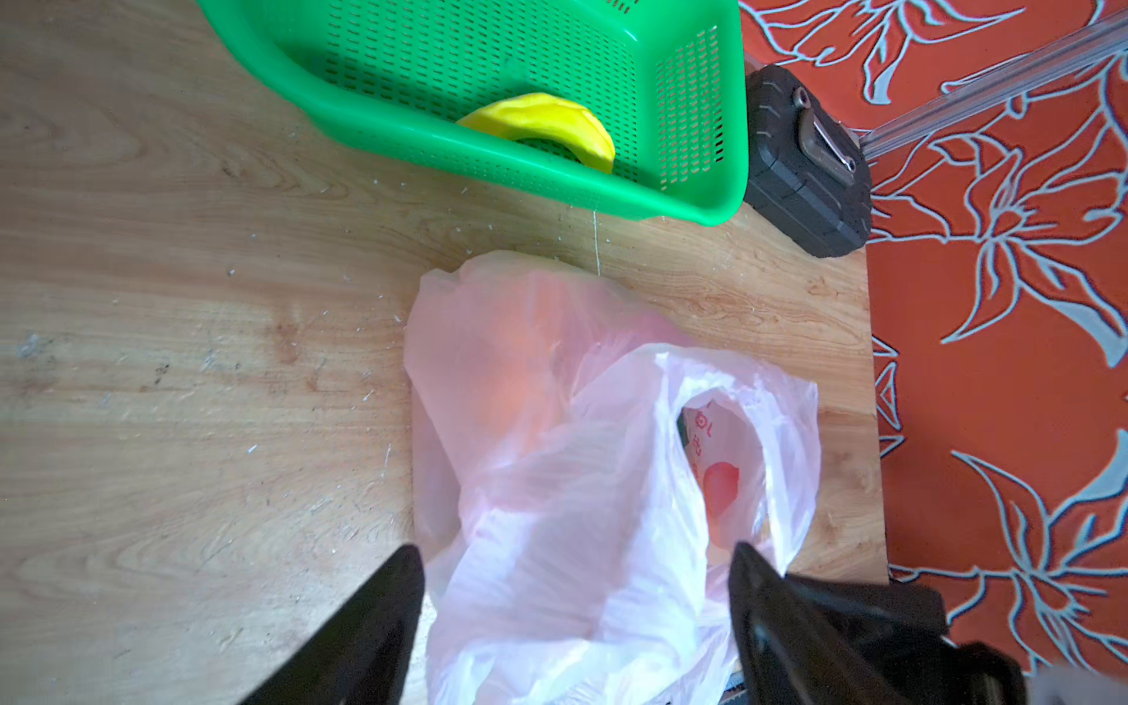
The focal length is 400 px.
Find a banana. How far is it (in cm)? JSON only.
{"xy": [542, 116], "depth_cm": 32.0}
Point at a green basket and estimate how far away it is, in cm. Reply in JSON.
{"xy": [385, 67], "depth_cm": 29.2}
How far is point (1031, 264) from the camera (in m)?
0.563
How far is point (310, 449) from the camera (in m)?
0.250
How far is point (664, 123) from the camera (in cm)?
41.0
